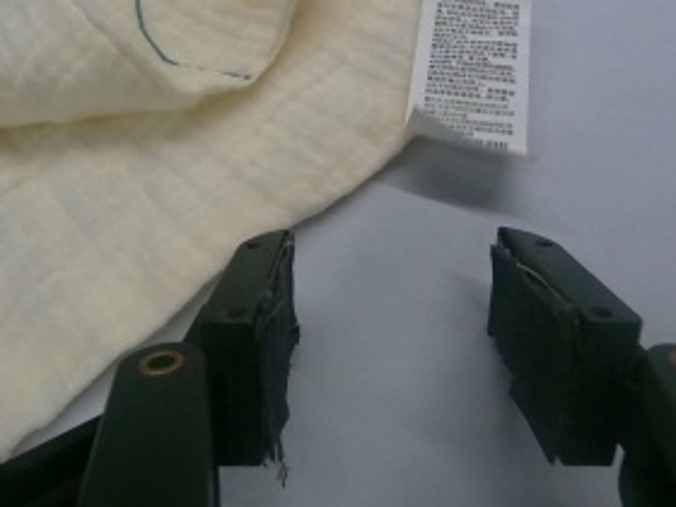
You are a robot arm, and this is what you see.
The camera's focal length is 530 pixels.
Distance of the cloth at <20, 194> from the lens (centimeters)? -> 14 cm
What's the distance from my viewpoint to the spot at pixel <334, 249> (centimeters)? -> 13 cm
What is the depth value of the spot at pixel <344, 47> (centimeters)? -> 16 cm
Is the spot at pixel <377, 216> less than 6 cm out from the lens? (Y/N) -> N
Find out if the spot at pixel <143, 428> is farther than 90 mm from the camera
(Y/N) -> N
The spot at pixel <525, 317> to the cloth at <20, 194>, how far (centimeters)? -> 13 cm
